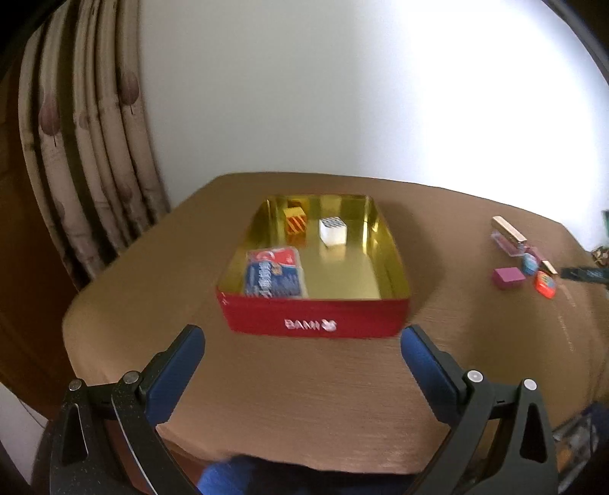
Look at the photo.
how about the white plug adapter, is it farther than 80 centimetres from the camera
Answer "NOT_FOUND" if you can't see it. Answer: NOT_FOUND
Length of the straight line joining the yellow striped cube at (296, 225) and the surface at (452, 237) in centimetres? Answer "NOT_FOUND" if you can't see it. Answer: 27.1
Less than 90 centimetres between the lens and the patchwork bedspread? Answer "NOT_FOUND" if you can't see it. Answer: NOT_FOUND
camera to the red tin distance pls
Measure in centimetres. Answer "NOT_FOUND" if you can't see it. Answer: 20.6
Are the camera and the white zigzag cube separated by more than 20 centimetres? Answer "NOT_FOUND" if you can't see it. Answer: yes
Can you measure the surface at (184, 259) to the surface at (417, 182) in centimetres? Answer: 56.4
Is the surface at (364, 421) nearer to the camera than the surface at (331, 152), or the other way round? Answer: surface at (364, 421)
